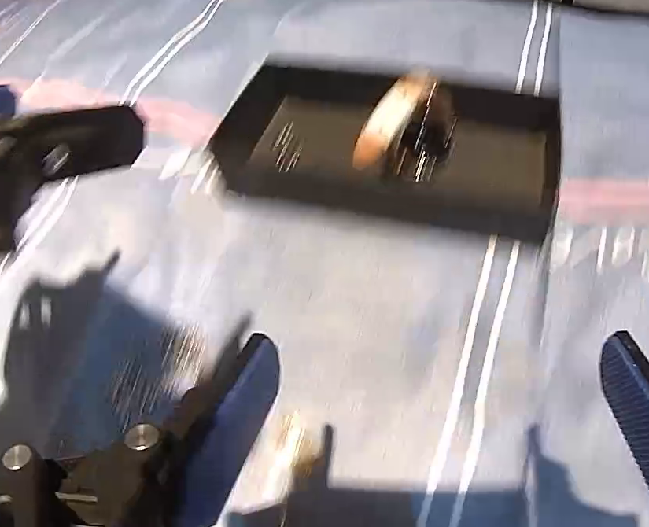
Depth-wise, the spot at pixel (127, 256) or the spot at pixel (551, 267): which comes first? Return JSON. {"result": "spot at pixel (551, 267)"}
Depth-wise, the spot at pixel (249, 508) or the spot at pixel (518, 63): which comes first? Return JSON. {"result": "spot at pixel (249, 508)"}
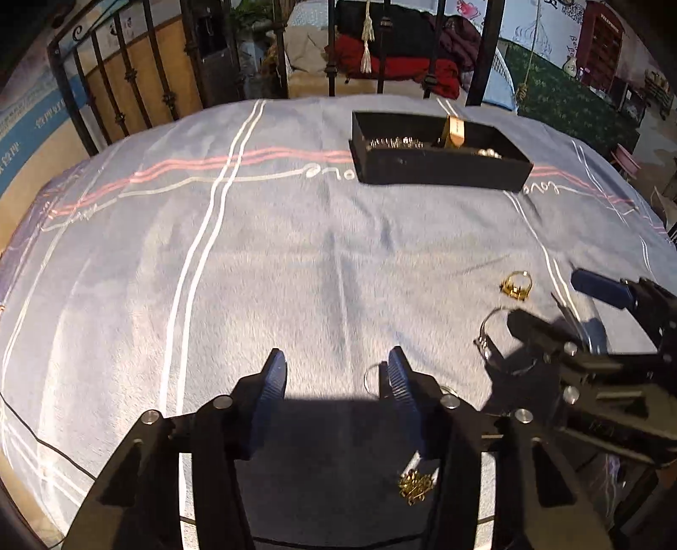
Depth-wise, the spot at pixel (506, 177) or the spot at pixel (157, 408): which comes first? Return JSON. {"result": "spot at pixel (157, 408)"}
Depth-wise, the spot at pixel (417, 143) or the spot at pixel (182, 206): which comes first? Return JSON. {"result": "spot at pixel (182, 206)"}
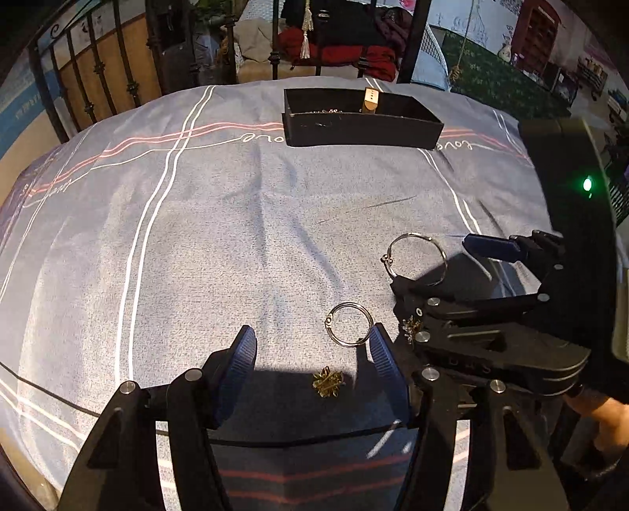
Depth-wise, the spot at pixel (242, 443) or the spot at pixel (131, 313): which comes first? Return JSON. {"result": "spot at pixel (242, 443)"}
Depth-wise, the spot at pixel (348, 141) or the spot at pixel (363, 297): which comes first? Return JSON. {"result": "spot at pixel (363, 297)"}
